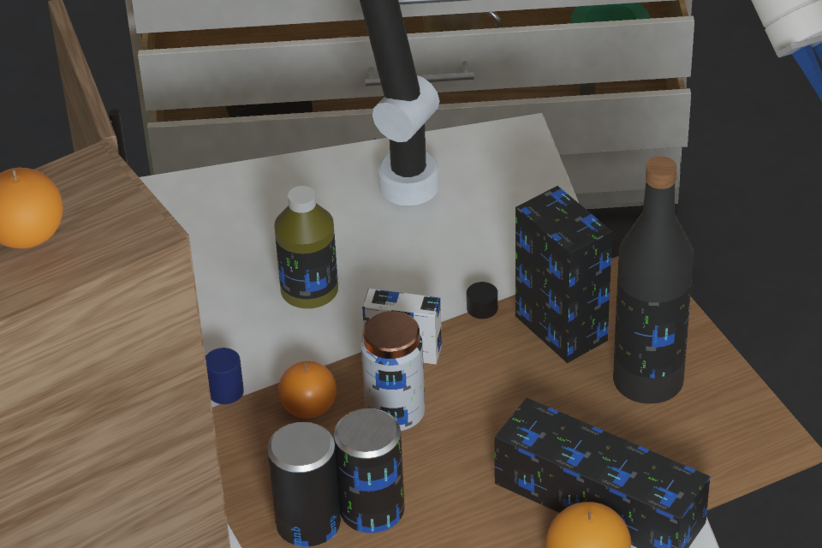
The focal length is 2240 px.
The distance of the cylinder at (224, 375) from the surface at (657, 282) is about 0.5m.
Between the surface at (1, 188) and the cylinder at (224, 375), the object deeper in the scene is the cylinder at (224, 375).
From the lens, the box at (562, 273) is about 2.3m away.
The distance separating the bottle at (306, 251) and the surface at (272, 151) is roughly 0.9m.
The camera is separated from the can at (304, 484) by 2.2m.
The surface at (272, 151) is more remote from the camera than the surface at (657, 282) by 1.0m.
